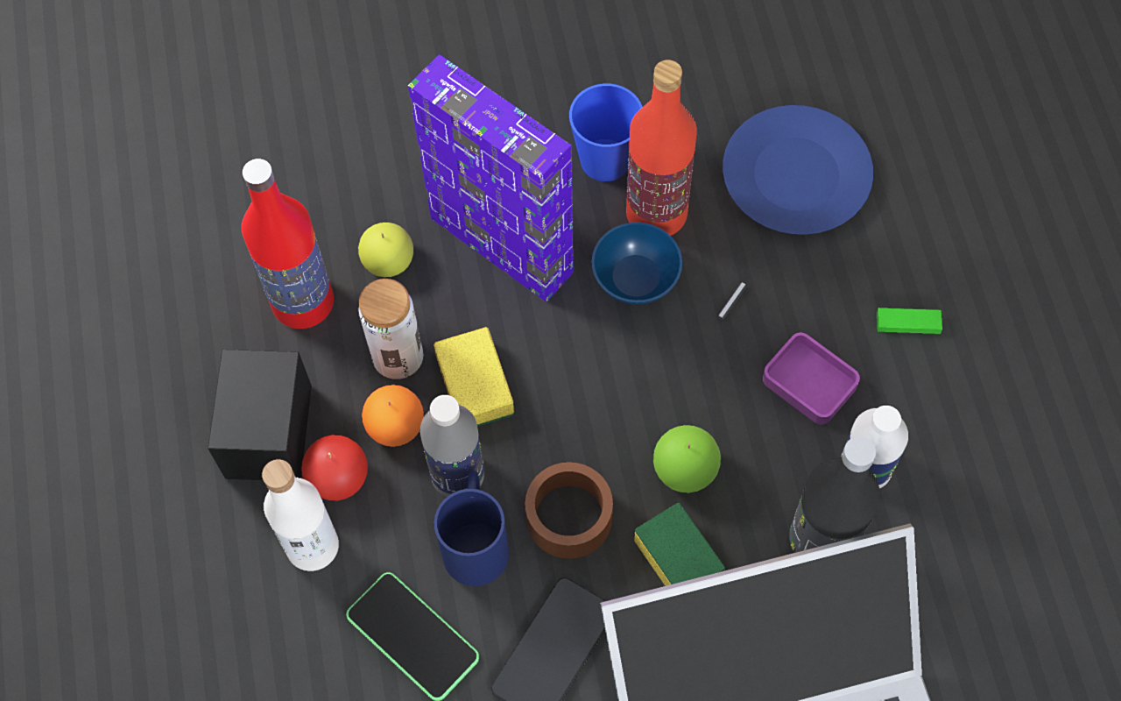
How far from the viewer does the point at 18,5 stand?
2165 mm

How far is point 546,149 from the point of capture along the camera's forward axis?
171.9 centimetres

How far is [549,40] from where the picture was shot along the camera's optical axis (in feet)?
6.988

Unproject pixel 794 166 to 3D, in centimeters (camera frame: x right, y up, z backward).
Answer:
(29.3, 23.0, -204.0)

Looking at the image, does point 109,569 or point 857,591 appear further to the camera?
point 109,569

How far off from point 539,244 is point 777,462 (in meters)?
0.371

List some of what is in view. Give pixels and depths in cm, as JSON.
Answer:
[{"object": "mug", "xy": [472, 533], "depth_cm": 184.4}]

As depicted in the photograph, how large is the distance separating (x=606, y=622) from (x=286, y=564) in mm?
407

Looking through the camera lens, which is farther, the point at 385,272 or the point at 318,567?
the point at 385,272

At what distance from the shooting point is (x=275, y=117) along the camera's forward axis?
208.6 cm

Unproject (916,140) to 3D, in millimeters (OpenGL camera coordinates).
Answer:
(450, 265, -2058)

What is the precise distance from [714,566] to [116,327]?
0.773 meters

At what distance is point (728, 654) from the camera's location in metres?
1.691

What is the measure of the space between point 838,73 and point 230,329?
83.7 centimetres

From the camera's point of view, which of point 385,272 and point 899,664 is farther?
point 385,272

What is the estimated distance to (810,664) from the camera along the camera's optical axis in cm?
172.1

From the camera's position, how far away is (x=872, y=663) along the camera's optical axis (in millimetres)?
1738

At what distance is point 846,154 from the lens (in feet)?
6.691
